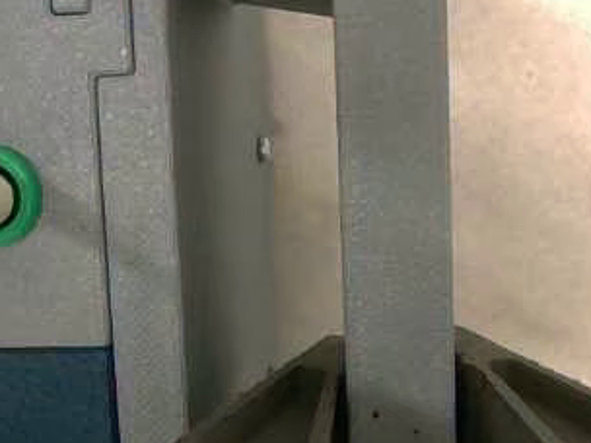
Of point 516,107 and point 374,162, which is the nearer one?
point 374,162

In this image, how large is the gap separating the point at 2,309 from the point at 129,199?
0.026 m

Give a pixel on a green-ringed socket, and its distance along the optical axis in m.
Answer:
(18, 197), 0.121 m

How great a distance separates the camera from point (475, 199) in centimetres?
19.9

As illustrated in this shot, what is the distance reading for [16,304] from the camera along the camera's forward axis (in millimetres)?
122

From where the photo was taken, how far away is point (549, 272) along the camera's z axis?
0.199 metres

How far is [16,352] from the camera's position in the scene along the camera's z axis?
123mm

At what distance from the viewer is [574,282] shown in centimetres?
19.8

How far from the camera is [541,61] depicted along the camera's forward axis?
195 mm

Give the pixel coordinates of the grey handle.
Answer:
[393, 138]

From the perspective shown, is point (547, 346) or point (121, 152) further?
point (547, 346)

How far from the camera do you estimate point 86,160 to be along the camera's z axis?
0.118 m

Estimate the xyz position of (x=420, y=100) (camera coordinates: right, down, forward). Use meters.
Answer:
(0.017, -0.016, 0.108)

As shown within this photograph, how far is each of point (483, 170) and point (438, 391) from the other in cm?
9.7

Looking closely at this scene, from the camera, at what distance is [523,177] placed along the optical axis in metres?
0.197

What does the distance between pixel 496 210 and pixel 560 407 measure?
0.340 feet

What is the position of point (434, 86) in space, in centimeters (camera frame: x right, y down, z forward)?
(1.8, -1.8, 10.8)

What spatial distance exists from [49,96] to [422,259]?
0.188 ft

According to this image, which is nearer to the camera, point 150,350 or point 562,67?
point 150,350
